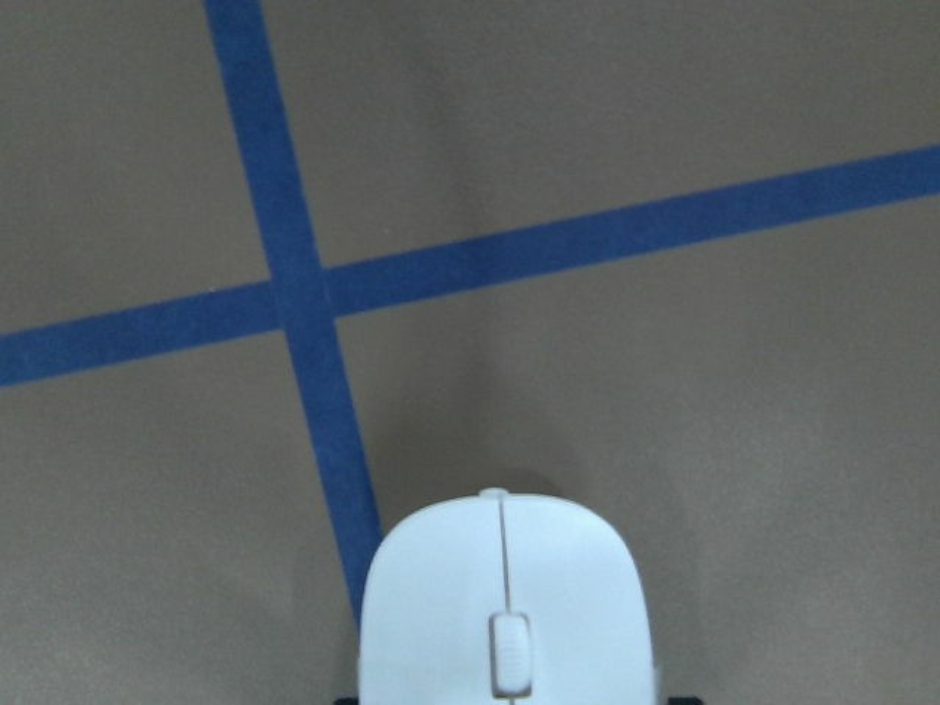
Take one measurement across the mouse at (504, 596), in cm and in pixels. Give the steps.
Actual span ≈ 5.4 cm
Edge pixels: (364, 596), (644, 596)
Span in pixels = 644 − 364 = 280 px
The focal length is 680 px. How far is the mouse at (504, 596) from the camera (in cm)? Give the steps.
Distance from the camera = focal length × actual span / span in pixels = 680 × 5.4 / 280 = 13.1 cm
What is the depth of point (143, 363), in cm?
14.3
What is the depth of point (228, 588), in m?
0.152
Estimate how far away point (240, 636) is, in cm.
15.4
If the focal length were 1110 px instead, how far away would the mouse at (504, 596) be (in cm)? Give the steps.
Distance from the camera = focal length × actual span / span in pixels = 1110 × 5.4 / 280 = 21.4 cm
